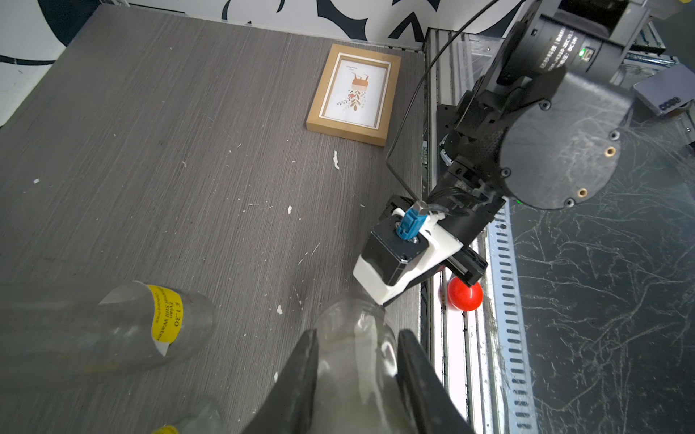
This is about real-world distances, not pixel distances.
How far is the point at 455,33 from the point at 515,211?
383 mm

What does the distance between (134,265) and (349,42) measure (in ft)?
1.839

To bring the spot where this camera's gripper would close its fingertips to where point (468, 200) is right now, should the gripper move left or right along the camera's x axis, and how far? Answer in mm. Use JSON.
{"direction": "right", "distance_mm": 92}

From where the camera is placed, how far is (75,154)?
15.31 inches

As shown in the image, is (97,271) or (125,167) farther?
(125,167)

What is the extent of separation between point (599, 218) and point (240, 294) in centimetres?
57.0

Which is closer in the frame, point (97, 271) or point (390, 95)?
point (97, 271)

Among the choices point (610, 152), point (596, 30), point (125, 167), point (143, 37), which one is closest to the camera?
point (610, 152)

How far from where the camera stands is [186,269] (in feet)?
1.105

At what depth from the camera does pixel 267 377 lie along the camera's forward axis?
0.978 feet

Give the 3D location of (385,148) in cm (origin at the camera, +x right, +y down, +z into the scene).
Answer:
(5.4, -9.8, 42.7)

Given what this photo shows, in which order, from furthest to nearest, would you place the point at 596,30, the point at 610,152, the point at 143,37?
the point at 143,37 > the point at 596,30 > the point at 610,152

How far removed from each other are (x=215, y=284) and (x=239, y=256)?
0.147ft

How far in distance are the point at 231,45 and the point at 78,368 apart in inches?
20.92

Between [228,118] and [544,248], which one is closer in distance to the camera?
[544,248]

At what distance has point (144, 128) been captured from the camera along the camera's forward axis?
0.413m

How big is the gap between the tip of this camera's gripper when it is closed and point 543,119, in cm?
13.5

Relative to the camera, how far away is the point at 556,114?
12.1 cm

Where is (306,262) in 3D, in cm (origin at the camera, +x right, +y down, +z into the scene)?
(-6.8, 7.3, 35.0)

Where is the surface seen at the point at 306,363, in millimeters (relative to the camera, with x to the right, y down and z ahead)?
(-15, 45, 76)

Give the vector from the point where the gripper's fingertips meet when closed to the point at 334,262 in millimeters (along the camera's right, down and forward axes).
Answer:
(-28, 23, 257)

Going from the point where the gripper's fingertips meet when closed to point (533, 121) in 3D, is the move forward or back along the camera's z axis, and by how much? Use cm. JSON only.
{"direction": "forward", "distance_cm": 2.8}

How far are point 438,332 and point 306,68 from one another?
492 mm

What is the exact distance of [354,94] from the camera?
0.450m

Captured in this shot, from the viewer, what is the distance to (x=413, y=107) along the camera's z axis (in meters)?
0.462

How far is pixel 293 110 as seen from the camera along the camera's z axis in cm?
44.5

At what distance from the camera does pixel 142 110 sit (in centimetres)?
42.6
